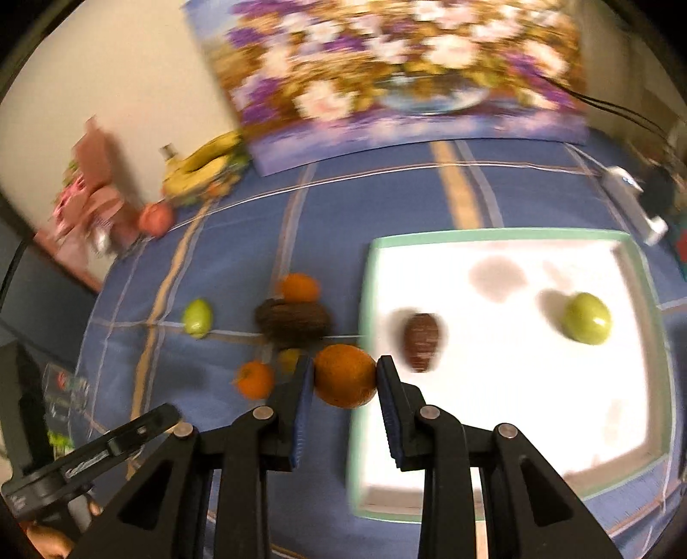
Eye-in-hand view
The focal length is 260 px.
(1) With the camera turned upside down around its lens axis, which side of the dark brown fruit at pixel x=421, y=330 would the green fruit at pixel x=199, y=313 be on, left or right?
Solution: right
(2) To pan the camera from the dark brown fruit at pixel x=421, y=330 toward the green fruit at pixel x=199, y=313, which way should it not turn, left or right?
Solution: right
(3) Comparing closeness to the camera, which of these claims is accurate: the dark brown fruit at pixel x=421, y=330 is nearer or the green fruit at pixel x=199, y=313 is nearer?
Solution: the dark brown fruit is nearer
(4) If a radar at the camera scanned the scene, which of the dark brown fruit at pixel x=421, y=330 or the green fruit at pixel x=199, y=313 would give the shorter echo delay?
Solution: the dark brown fruit
